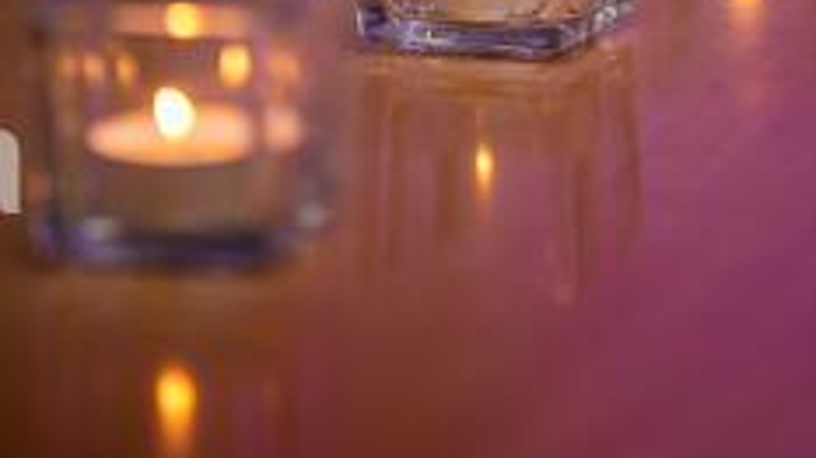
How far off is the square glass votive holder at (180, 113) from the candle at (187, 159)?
0.013 m.
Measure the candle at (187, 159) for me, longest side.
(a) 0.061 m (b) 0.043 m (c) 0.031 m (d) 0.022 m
(b) 0.043 m
